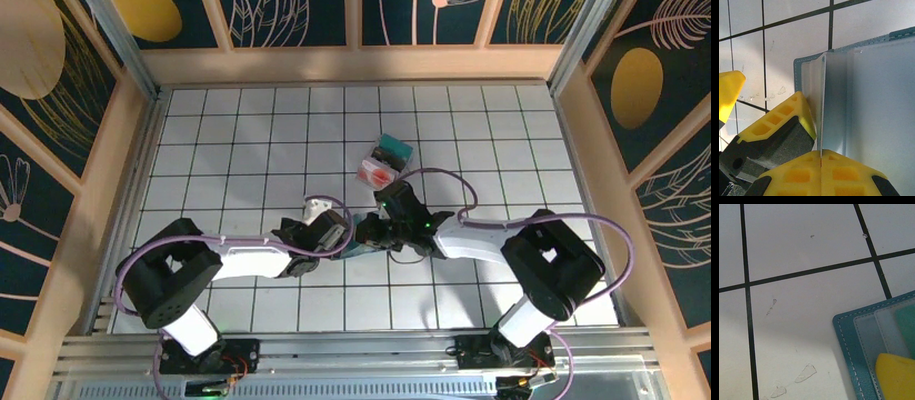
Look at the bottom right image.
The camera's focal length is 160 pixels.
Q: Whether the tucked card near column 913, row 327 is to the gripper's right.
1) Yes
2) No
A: 1
